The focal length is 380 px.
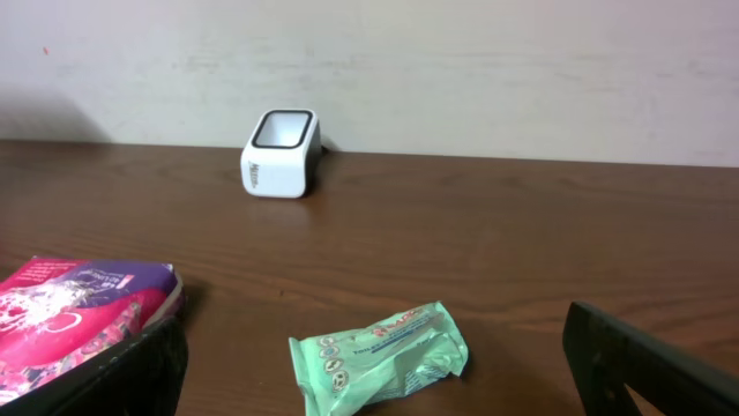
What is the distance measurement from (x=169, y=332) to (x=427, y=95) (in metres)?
0.531

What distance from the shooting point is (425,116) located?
577 mm

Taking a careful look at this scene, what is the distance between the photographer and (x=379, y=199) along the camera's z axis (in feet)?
1.612

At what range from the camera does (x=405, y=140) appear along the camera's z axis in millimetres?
603

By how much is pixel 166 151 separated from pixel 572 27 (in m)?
0.659

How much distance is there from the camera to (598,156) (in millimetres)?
561

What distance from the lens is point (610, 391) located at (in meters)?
0.081

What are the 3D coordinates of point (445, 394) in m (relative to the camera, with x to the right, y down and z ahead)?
(0.054, 0.129, 0.256)

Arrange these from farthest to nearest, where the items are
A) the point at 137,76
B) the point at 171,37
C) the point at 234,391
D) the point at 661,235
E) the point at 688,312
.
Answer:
the point at 137,76 > the point at 171,37 > the point at 661,235 > the point at 688,312 > the point at 234,391

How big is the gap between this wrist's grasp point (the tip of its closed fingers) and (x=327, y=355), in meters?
0.181

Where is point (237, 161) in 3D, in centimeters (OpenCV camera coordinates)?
(-21.1, -7.4, 61.3)

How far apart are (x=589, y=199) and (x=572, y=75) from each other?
0.175 m

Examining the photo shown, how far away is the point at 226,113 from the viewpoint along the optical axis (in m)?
0.637

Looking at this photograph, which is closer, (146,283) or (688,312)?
(146,283)

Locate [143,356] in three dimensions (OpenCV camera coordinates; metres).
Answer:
(-0.046, 0.031, 0.077)

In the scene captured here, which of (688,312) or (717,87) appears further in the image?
(717,87)

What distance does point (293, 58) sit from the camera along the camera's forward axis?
0.569 meters

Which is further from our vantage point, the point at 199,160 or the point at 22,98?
the point at 22,98

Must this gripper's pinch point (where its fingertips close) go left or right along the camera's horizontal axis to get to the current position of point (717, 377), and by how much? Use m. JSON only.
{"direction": "right", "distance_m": 0.057}

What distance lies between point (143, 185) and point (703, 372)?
2.044ft

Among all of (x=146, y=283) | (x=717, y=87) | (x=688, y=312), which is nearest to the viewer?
(x=146, y=283)

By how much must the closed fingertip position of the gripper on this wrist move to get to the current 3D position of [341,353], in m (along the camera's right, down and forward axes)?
(-0.017, 0.067, 0.165)

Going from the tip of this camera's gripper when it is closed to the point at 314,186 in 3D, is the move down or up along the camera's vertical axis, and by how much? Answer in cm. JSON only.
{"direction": "up", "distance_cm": 6.3}

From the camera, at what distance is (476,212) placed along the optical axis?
1.492 feet

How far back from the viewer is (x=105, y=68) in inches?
25.03

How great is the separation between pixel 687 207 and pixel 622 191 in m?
0.068

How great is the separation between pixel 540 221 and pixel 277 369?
0.326 meters
